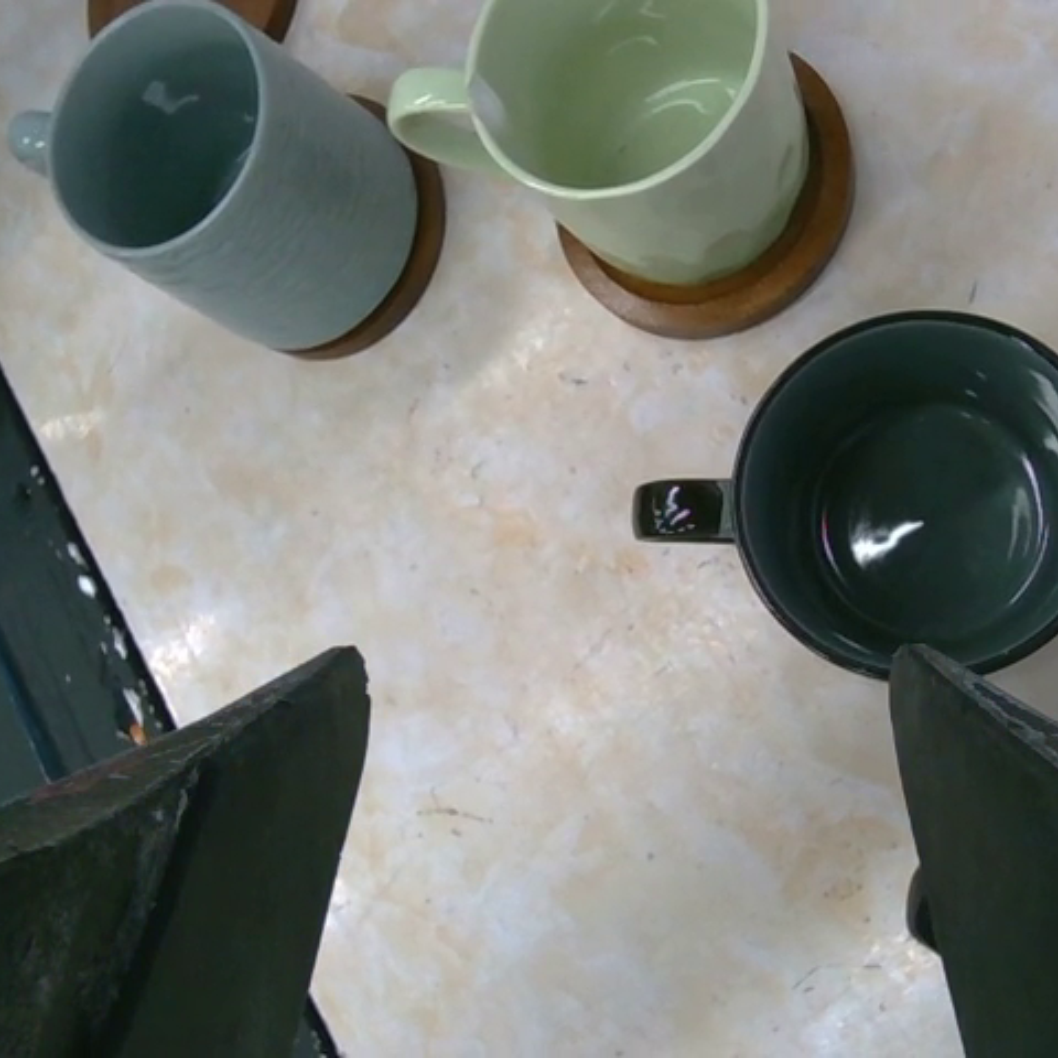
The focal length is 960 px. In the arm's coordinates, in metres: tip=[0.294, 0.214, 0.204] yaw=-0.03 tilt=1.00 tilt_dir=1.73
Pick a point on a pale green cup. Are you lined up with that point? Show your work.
Pale green cup: at (616, 100)
Going straight down, the gripper lands at: (792, 652)
Gap right in the picture ≈ -0.056 m
Gap up in the picture ≈ 0.190 m
Picture right, in the arm's axes = (cos(yaw), sin(yaw)) = (cos(-0.03), sin(-0.03)) = (1.000, -0.030)
Picture up, in the arm's axes = (-sin(yaw), cos(yaw)) = (0.030, 1.000)
Move = gap right × picture right + gap up × picture up = -0.056 × (1.000, -0.030) + 0.190 × (0.030, 1.000) = (-0.050, 0.192) m
New position = tip + move = (0.294, 0.214) + (-0.050, 0.192) = (0.244, 0.406) m
Length of the move = √((-0.050)² + 0.192²) = 0.198 m
Lined up (within 0.02 m)? 0.198 ≥ 0.02, so no
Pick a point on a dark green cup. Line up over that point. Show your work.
Dark green cup: at (915, 505)
Going straight down, the gripper lands at: (792, 652)
Gap right in the picture ≈ 0.042 m
Gap up in the picture ≈ 0.047 m
Picture right, in the arm's axes = (cos(yaw), sin(yaw)) = (cos(-0.03), sin(-0.03)) = (1.000, -0.030)
Picture up, in the arm's axes = (-sin(yaw), cos(yaw)) = (0.030, 1.000)
Move = gap right × picture right + gap up × picture up = 0.042 × (1.000, -0.030) + 0.047 × (0.030, 1.000) = (0.043, 0.046) m
New position = tip + move = (0.294, 0.214) + (0.043, 0.046) = (0.337, 0.260) m
Length of the move = √(0.043² + 0.046²) = 0.063 m
Lined up before the move (within 0.02 m)? 0.063 ≥ 0.02, so no
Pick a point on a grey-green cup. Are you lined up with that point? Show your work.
Grey-green cup: at (252, 221)
Going straight down, the gripper lands at: (792, 652)
Gap right in the picture ≈ -0.161 m
Gap up in the picture ≈ 0.136 m
Picture right, in the arm's axes = (cos(yaw), sin(yaw)) = (cos(-0.03), sin(-0.03)) = (1.000, -0.030)
Picture up, in the arm's axes = (-sin(yaw), cos(yaw)) = (0.030, 1.000)
Move = gap right × picture right + gap up × picture up = -0.161 × (1.000, -0.030) + 0.136 × (0.030, 1.000) = (-0.157, 0.141) m
New position = tip + move = (0.294, 0.214) + (-0.157, 0.141) = (0.137, 0.355) m
Length of the move = √((-0.157)² + 0.141²) = 0.211 m
Lined up (within 0.02 m)? 0.211 ≥ 0.02, so no
